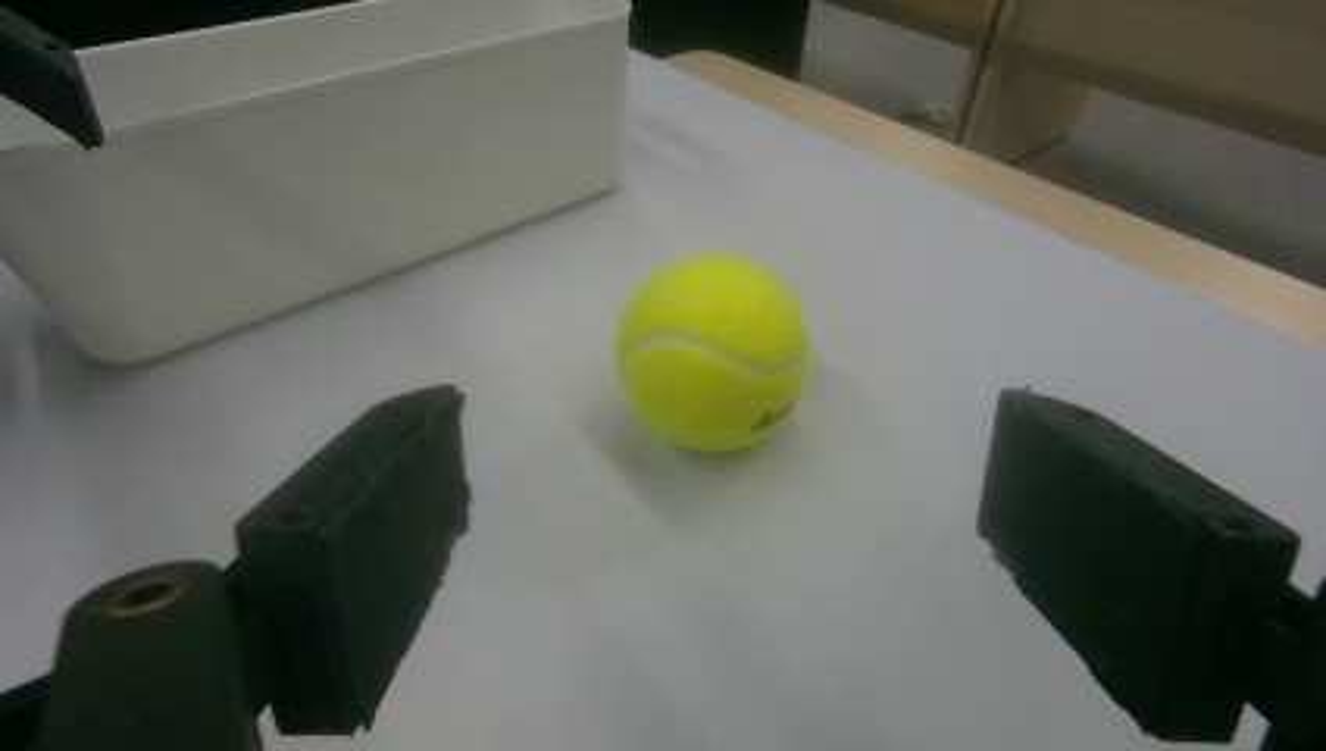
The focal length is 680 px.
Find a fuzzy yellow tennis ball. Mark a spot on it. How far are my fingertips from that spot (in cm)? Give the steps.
Where the fingertips would meet: pixel (715, 427), depth ≈ 11.2 cm
Fuzzy yellow tennis ball: pixel (711, 336), depth ≈ 20.9 cm
Forward = object depth - fingertip depth = 20.9 - 11.2 = 9.7 cm
Right of the fingertips ≈ 0.7 cm
Down from the fingertips ≈ -2.1 cm
Distance = √(forward² + right² + down²) = √(9.7² + 0.7² + (-2.1)²) = 9.9 cm
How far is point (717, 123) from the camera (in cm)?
46.2
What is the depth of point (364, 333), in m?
0.296
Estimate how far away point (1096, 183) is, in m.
1.841
